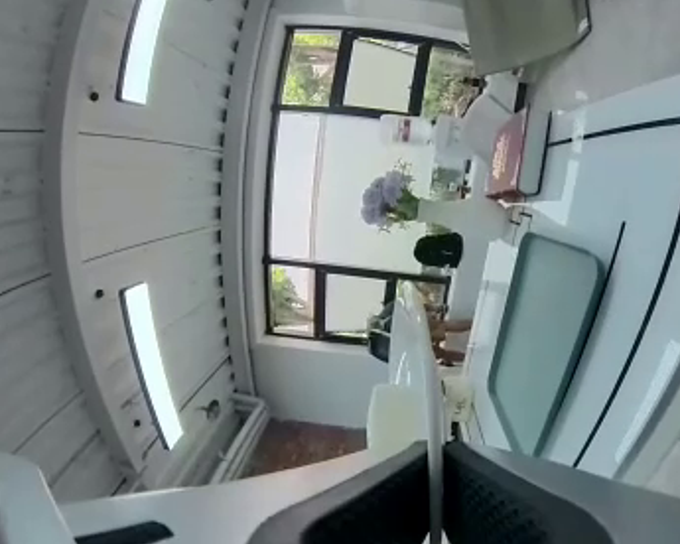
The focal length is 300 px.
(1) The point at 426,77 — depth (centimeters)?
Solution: 278.7
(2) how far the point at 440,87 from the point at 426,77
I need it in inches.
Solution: 7.0
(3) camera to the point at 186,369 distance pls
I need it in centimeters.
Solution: 282.0
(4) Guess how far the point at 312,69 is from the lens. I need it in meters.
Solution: 3.011
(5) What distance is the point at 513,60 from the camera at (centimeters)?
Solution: 174.4
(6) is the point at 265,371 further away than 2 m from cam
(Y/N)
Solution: Y
